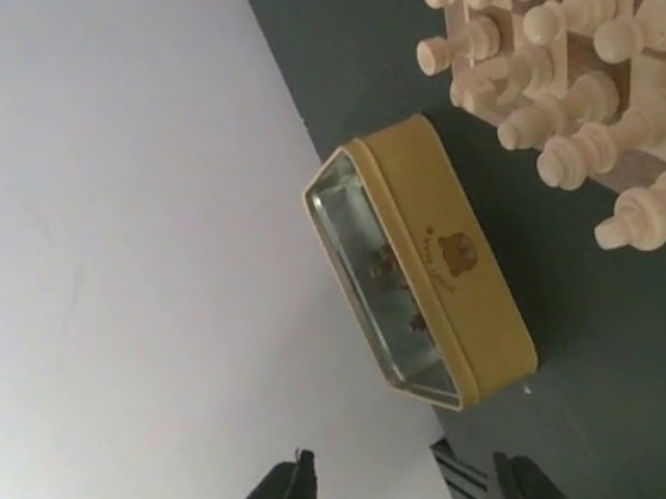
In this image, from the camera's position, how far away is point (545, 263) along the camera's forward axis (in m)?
0.35

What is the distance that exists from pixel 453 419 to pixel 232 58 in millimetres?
454

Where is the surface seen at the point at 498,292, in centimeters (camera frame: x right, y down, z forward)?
(10.1, 2.6, 40.1)

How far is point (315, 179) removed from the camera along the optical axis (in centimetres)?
50.0

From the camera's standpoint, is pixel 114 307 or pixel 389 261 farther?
pixel 114 307

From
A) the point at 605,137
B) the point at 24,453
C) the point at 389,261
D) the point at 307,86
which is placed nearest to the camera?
the point at 605,137

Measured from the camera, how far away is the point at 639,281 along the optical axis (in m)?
0.28

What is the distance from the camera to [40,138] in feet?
2.32

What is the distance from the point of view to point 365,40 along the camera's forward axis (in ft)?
1.48

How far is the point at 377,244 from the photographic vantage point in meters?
0.57

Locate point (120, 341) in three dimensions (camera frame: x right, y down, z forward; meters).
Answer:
(-0.218, 0.095, 0.703)

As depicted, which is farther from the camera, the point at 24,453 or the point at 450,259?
the point at 24,453

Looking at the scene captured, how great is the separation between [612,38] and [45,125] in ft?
2.15

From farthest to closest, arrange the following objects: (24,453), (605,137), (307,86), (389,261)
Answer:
(24,453), (307,86), (389,261), (605,137)

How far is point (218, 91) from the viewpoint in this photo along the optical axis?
2.444ft

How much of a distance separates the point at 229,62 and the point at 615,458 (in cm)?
57.4

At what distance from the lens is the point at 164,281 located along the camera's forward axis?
0.72 metres

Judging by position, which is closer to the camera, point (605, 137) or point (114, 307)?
point (605, 137)

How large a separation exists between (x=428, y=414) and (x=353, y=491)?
0.12m

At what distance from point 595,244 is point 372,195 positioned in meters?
0.14

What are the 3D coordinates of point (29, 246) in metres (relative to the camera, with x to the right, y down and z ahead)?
(-0.305, -0.003, 0.696)

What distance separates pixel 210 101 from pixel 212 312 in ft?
0.75

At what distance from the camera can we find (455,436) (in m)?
0.66
